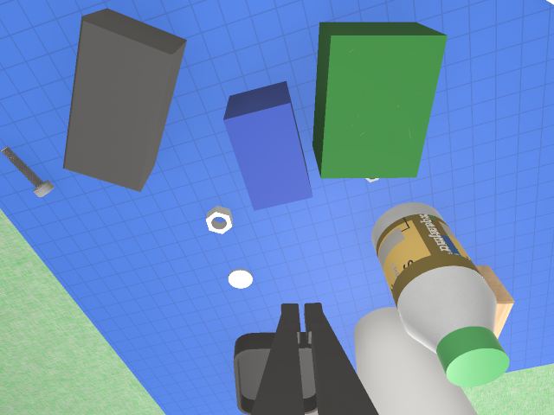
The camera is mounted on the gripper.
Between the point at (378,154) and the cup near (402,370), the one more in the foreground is the point at (378,154).
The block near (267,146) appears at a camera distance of 0.204m.
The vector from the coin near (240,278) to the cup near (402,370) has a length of 0.132m.
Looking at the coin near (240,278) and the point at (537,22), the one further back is the coin near (240,278).
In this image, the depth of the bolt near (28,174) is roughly 0.245m.
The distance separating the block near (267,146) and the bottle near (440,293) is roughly 0.118m.
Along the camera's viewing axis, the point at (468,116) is 0.241m out.
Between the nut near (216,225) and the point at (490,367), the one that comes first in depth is the point at (490,367).
